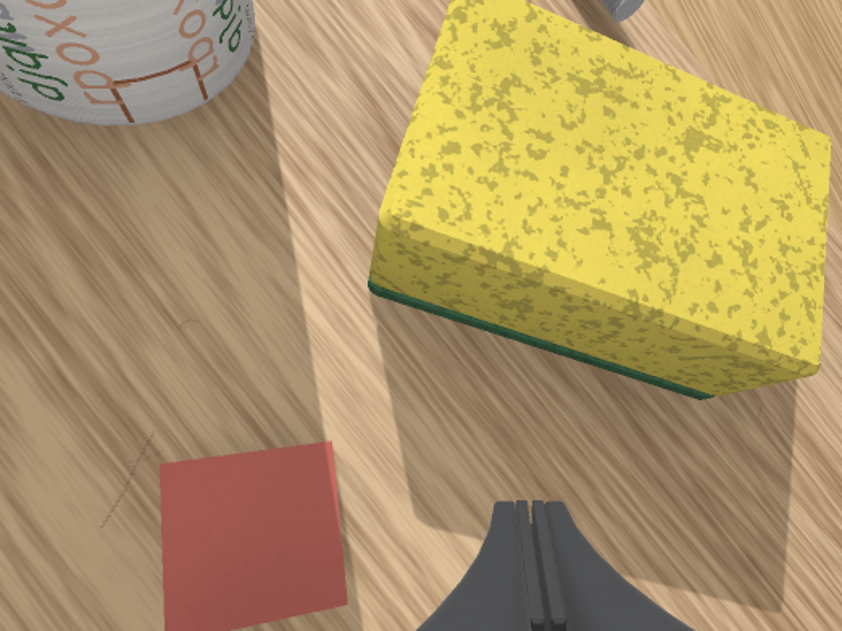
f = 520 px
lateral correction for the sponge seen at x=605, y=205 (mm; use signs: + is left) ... -16
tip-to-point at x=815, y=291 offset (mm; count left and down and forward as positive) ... [-65, -39, 28]
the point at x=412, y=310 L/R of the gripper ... left
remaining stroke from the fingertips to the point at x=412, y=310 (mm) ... 42
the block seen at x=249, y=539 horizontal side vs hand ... left
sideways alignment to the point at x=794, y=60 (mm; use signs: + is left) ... -108
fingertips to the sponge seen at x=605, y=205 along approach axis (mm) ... 25
